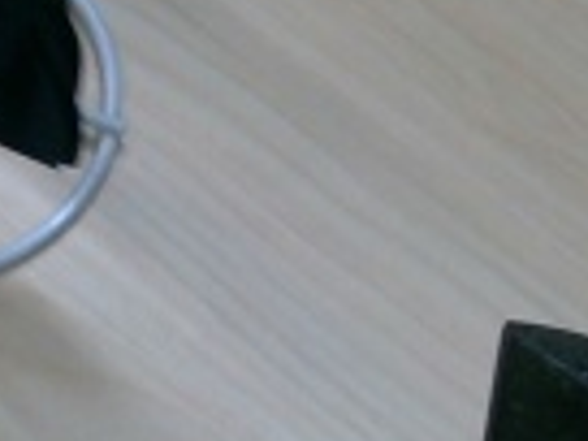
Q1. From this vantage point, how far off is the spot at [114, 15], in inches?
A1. ~12.6in

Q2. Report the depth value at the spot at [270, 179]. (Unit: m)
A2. ~0.306m

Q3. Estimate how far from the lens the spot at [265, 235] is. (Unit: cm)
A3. ~29.6cm

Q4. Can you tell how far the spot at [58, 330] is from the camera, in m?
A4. ~0.265m

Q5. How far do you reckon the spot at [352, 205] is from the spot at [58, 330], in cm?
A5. ~10.1cm

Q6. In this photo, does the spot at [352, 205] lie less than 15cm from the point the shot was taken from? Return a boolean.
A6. false

